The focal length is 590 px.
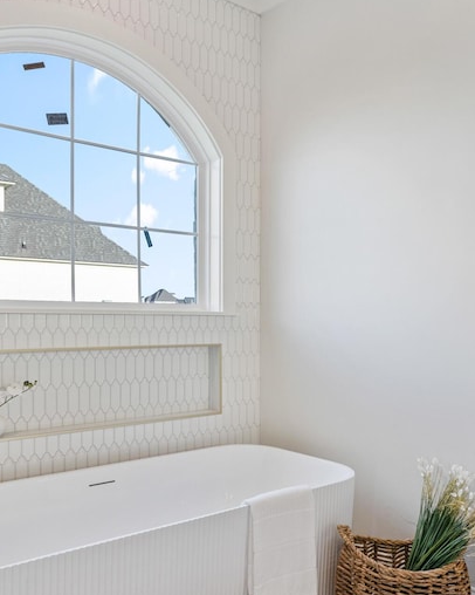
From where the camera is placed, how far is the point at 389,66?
2680 millimetres

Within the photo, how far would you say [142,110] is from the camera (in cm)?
294

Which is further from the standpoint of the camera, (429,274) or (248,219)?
(248,219)

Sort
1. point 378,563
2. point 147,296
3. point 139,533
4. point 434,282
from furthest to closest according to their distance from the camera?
1. point 147,296
2. point 434,282
3. point 378,563
4. point 139,533

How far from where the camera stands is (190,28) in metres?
2.97

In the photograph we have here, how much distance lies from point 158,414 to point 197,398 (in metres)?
0.25

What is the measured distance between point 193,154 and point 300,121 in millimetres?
563

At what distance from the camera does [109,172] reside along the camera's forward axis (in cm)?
280

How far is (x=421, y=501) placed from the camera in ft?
7.78

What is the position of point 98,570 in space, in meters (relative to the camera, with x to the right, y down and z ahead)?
(-0.39, 0.77, 1.58)

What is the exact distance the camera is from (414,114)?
8.44 ft

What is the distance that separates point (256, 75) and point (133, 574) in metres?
2.63

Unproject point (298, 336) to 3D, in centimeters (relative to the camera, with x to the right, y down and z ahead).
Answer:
(31, 20, 302)

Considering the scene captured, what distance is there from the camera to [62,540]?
2212mm

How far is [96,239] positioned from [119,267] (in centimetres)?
18

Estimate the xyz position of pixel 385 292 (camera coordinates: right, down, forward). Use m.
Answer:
(0.64, -0.02, 2.64)

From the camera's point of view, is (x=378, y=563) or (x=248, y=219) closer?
(x=378, y=563)

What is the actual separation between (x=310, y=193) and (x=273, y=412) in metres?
1.15

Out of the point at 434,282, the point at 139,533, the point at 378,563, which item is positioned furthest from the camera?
the point at 434,282

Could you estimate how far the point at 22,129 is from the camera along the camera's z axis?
2.51 m

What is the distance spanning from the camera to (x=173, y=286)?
3014 mm

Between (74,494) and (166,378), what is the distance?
0.76m
